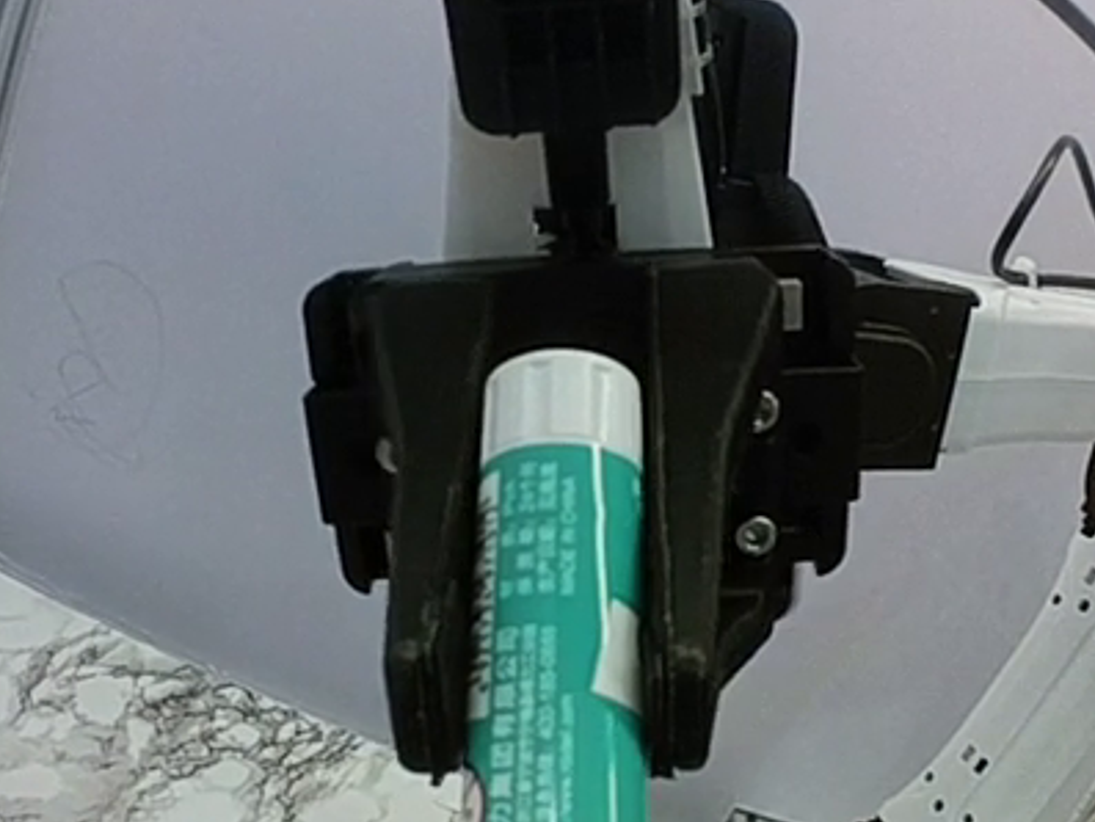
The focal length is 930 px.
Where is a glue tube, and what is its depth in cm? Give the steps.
Pixel: (558, 754)
Edges: (470, 707), (638, 707)
Size in pixels = 638 - 470 = 168 px
True size ≈ 1.7 cm
Distance from the camera = focal length * true size / size in pixels = 930 * 1.7 / 168 = 9.4 cm
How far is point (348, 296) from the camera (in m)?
0.161
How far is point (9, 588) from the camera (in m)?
0.615
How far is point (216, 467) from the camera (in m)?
0.666
